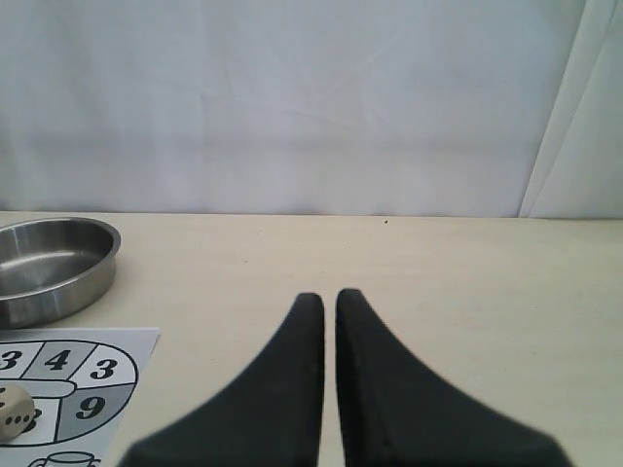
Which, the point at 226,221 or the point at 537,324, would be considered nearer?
the point at 537,324

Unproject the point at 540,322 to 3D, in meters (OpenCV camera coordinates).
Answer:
(0.232, 0.109, 0.487)

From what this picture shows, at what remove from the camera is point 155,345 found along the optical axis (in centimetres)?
44.8

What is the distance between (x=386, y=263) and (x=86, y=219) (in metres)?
0.37

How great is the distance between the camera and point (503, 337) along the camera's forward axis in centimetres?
46.4

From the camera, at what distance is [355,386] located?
0.08m

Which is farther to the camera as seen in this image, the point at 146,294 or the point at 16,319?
the point at 146,294

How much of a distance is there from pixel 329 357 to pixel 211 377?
4.10 inches

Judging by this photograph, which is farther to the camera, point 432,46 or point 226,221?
point 226,221

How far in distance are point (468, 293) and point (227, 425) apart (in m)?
0.51

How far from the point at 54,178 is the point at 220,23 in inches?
13.24

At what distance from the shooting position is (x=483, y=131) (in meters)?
0.66

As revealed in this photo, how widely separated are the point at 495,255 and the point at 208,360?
15.10 inches

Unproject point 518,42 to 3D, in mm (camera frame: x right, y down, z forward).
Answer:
(263, -218, 612)

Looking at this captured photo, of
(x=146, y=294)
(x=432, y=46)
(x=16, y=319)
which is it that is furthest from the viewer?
(x=432, y=46)

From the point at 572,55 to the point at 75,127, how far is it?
66.5 cm

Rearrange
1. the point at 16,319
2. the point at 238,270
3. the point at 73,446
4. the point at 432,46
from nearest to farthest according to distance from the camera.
the point at 73,446 < the point at 16,319 < the point at 238,270 < the point at 432,46

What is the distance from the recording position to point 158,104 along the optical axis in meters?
0.66

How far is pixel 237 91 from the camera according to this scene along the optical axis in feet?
2.12

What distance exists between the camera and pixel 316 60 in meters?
0.63

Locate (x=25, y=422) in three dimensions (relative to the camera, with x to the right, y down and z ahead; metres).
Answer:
(-0.212, 0.155, 0.361)

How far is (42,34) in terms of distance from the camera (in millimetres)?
618

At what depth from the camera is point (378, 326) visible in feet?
0.31
